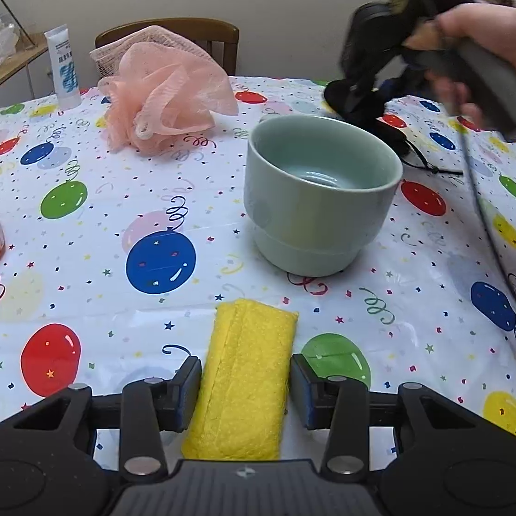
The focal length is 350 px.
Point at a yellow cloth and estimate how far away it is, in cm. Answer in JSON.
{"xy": [239, 412], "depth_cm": 12.5}
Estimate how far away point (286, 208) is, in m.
0.164
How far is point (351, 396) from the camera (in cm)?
8.7
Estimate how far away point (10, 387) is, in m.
0.147
